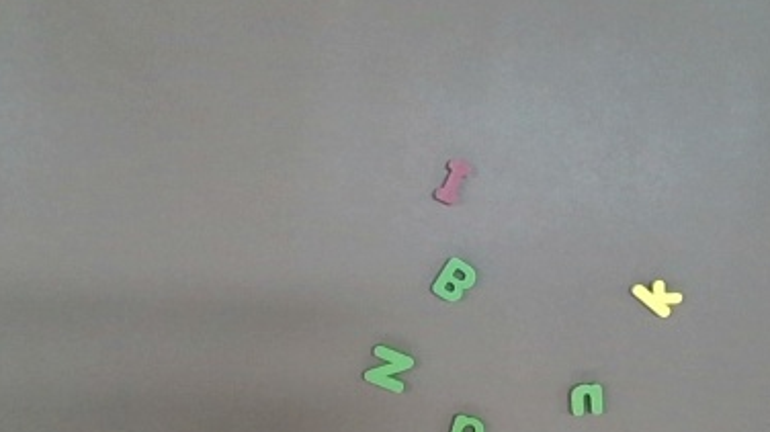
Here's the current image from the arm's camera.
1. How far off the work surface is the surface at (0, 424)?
Its height is 0 millimetres.
